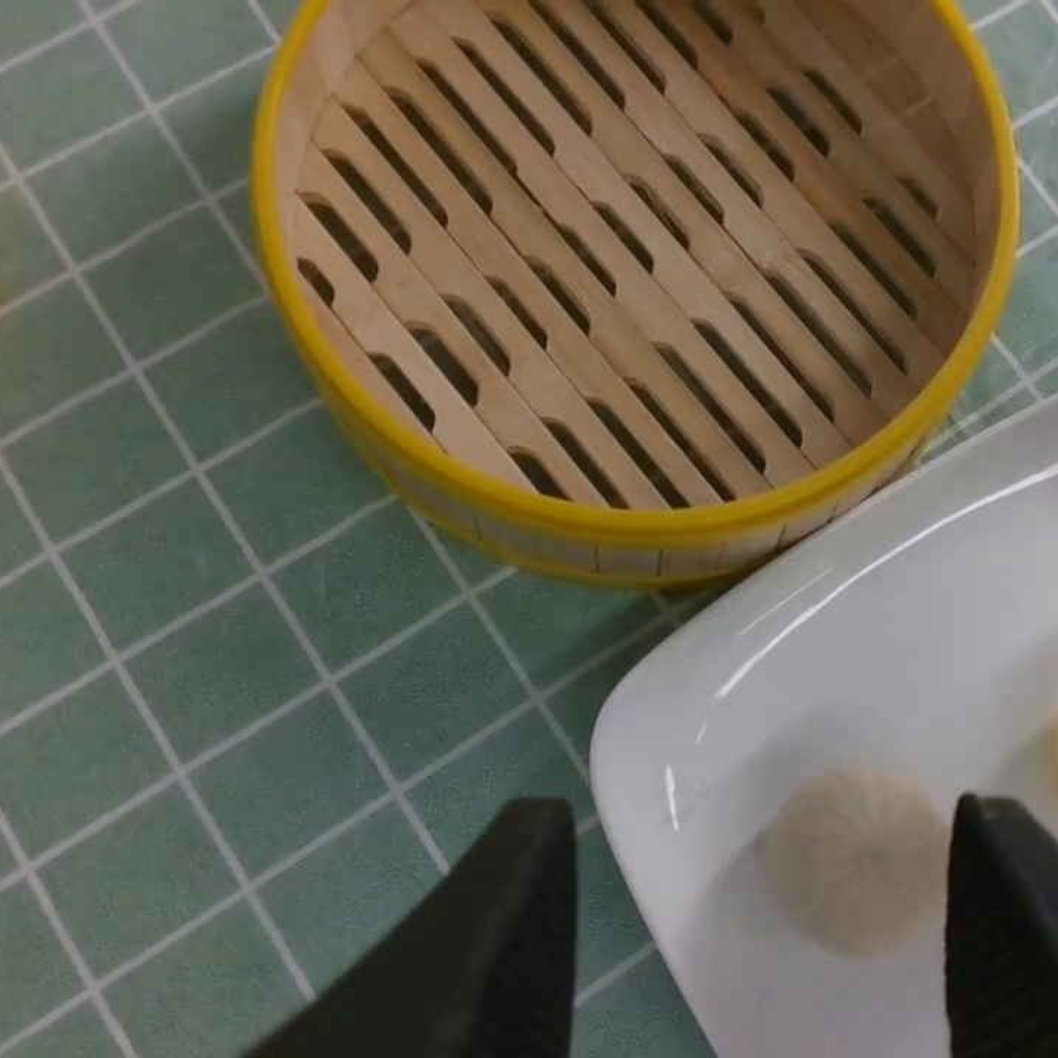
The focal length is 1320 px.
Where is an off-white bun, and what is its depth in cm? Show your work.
Pixel: (854, 847)
Edges: (814, 781), (908, 941)
Size in pixels = sqrt((908 - 814)^2 + (941 - 781)^2) = 186 px
Actual size: about 4.9 cm
Depth = focal length * actual size / size in pixels = 1320 * 4.9 / 186 = 34.8 cm
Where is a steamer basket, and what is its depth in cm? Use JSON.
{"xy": [638, 215], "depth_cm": 42.4}
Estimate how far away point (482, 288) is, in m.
0.413
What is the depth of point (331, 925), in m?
0.386
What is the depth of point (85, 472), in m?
0.417
